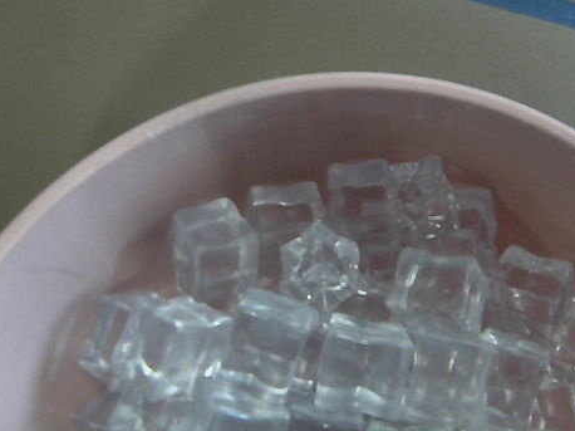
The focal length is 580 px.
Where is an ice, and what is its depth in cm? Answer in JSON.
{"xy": [364, 360], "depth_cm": 16.8}
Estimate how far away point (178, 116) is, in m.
0.123
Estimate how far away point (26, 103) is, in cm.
21.4
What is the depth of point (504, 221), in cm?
18.8
